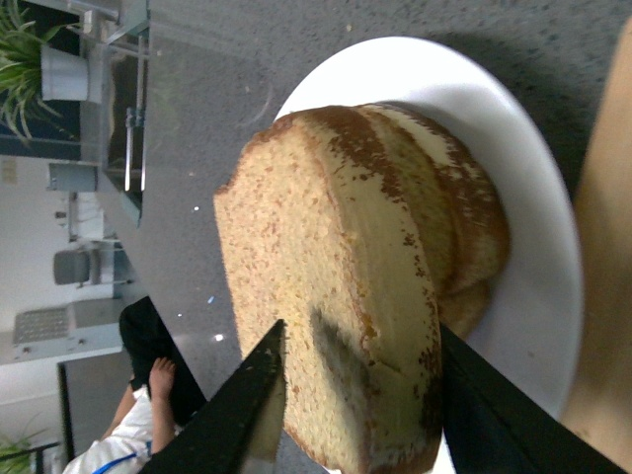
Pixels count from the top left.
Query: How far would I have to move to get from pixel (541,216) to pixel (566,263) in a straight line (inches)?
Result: 0.5 inches
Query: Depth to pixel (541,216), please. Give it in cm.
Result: 10.5 centimeters
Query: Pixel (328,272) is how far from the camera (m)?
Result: 0.091 meters
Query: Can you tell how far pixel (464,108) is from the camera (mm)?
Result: 120 millimeters
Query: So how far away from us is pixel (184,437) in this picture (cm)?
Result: 6.3 centimeters
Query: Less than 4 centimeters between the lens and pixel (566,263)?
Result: no
